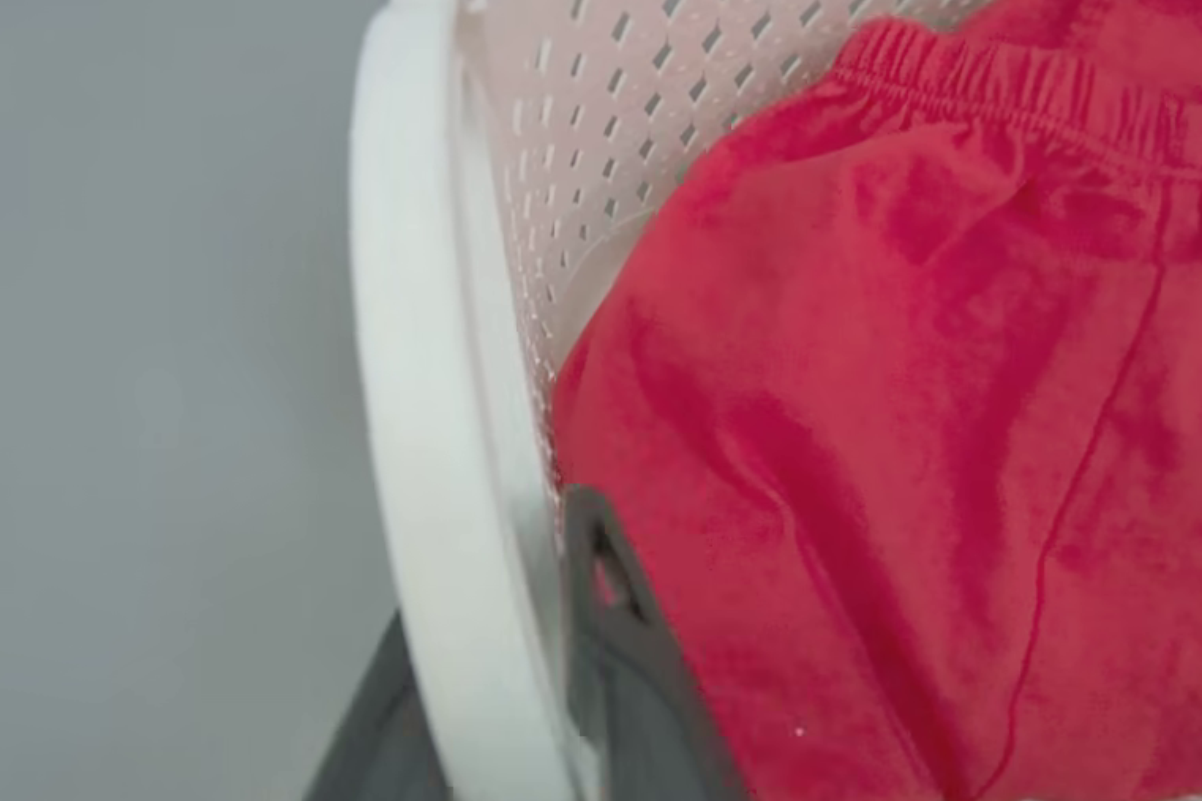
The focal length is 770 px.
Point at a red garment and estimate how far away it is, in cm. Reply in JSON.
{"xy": [1033, 395], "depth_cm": 14.8}
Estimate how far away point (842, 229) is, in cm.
14.8
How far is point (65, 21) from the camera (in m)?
0.36
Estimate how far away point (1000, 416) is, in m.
0.15
